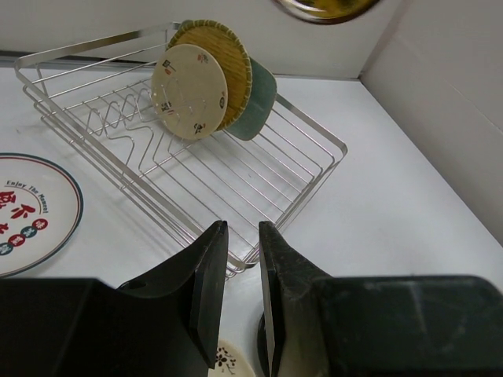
How far forward is the pale green squarish plate at (248,125), measured from the fingertips along where the gripper points?
A) 16.5 cm
B) 33.8 cm
C) 69.2 cm
D) 141.6 cm
B) 33.8 cm
how far till the fingertips are even with the white plate at (41,196)
A) 16.7 cm
B) 11.5 cm
A) 16.7 cm
Is the white plate at (41,196) on the left or right of the gripper as seen in the photo?
A) right
B) left
B) left
